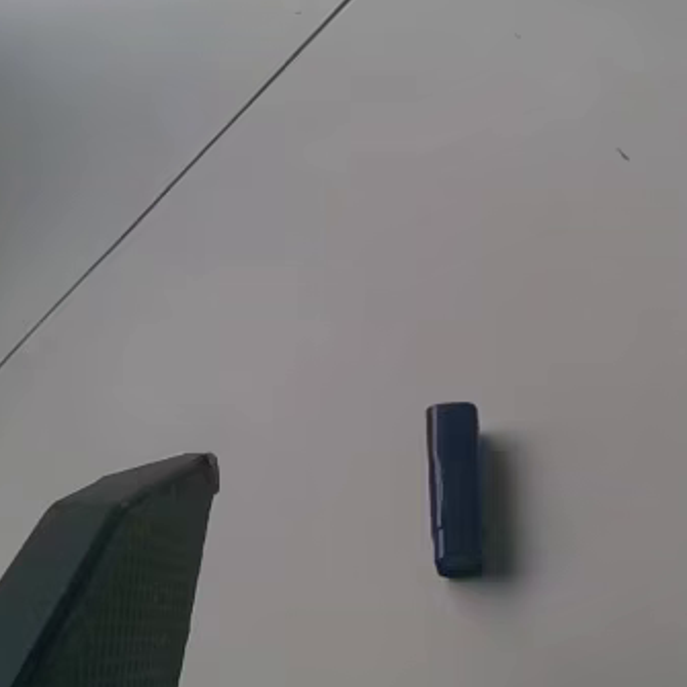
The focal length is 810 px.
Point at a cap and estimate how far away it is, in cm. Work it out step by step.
Location: (454, 489)
Endpoints: (451, 402), (459, 576)
Size in pixels = √((459 - 451)² + (576 - 402)²) = 174 px
Real size ≈ 3.4 cm
Distance from the camera = focal length × real size / size in pixels = 810 × 3.4 / 174 = 15.8 cm
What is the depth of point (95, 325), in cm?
19.5
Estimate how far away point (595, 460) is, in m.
0.16
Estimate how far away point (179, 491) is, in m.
0.09
